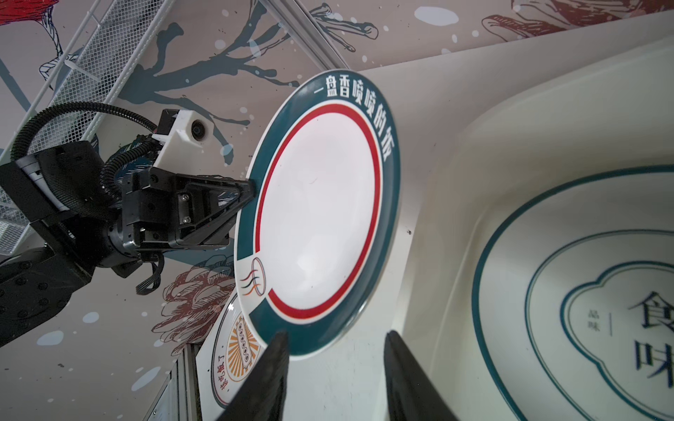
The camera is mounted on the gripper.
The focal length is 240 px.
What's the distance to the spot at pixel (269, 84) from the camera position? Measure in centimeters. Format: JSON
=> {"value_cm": 51.8}
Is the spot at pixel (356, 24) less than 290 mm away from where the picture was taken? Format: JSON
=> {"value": false}
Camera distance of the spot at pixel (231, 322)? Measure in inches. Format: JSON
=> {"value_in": 18.4}
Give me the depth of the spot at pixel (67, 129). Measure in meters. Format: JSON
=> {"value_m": 0.349}
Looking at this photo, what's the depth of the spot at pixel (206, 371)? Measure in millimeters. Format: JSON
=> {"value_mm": 472}
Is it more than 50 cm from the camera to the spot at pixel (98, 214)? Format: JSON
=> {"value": false}
